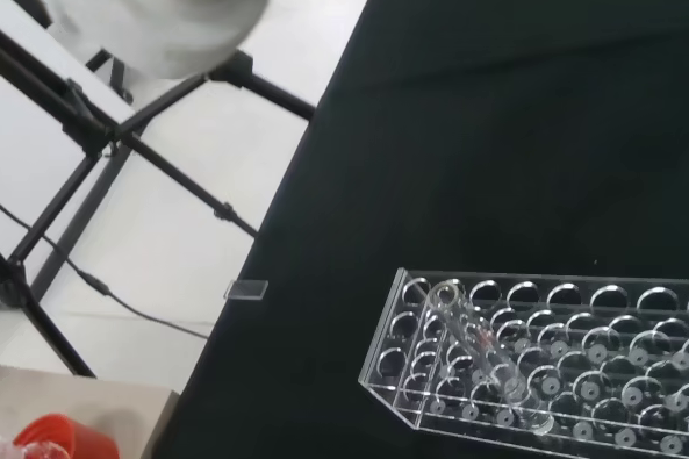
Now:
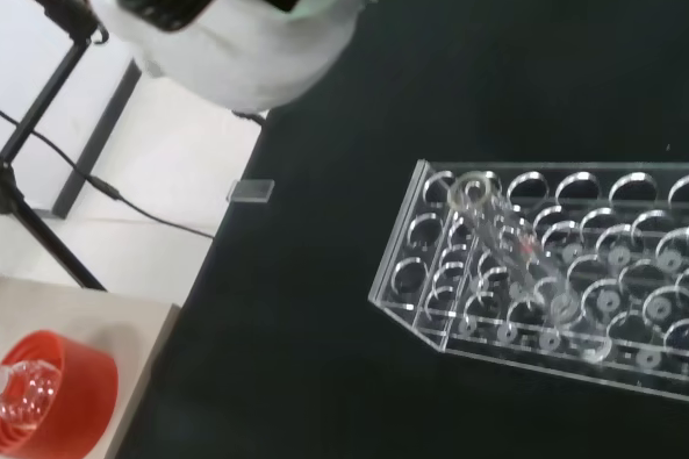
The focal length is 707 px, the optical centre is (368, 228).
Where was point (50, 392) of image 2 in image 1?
out of view
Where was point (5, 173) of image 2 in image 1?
[17, 271]
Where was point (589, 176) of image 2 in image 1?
[532, 284]
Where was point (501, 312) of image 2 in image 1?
[465, 393]
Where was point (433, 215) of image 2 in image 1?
[411, 313]
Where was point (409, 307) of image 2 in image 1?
[391, 388]
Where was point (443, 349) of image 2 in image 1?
[417, 427]
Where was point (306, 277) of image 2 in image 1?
[296, 365]
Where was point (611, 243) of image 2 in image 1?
[551, 338]
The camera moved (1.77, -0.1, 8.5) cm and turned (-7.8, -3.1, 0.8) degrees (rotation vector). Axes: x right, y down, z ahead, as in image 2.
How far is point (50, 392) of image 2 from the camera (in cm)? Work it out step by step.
Same point in image 1: out of view, so can't triangulate
Estimated depth ≈ 50.3 cm
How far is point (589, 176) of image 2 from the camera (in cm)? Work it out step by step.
Same point in image 1: (532, 284)
Lens distortion: small
Without the rotation = (532, 284) rotated by (7.8, 3.1, -0.8) degrees = (573, 185)
Shift in x = 573 - 589 = -16 px
Pixels from centre = 573 - 368 = 205 px
Depth = (focal length · move right - pixels from centre · move ahead) / shift = (707 · 1.77 - 205 · 8.5) / (-16) = (1251.39 - 1742.5) / (-16) = -491.11 / (-16) = 30.7 cm
